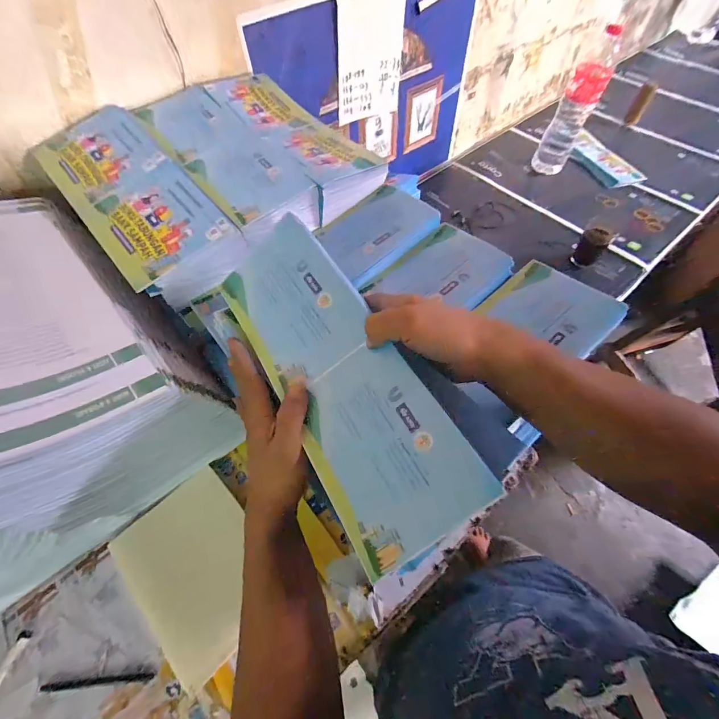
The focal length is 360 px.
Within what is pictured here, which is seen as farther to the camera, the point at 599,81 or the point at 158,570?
the point at 599,81

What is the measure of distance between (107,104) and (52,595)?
684 millimetres

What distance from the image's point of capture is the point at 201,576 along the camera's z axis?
1.792ft

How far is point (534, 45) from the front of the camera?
1.055m

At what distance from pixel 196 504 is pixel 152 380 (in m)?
0.385

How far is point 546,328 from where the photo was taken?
1.211 feet

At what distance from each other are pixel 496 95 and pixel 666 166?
1.940 feet

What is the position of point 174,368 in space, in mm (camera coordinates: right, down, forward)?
(-196, 9, 375)

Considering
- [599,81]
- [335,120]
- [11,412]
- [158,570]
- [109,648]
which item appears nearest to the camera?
[11,412]

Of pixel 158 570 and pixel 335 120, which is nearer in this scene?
pixel 158 570

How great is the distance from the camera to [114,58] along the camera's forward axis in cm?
47.6

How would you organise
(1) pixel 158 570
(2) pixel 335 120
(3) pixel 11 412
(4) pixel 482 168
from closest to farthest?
1. (3) pixel 11 412
2. (1) pixel 158 570
3. (2) pixel 335 120
4. (4) pixel 482 168

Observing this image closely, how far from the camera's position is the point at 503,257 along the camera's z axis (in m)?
0.401

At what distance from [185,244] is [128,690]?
0.537 metres

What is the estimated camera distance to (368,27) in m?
0.676

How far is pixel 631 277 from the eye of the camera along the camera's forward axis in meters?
0.844

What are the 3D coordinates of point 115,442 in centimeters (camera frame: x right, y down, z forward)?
(-22.3, 7.6, 32.5)

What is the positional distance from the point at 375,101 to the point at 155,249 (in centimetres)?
65.4

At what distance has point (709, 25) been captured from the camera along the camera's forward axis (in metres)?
1.554

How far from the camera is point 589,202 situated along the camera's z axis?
3.361ft

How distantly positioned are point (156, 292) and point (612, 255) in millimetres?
919

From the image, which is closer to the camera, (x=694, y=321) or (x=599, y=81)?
(x=599, y=81)

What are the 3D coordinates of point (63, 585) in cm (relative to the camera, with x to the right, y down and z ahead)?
(-41.0, 31.2, 49.2)
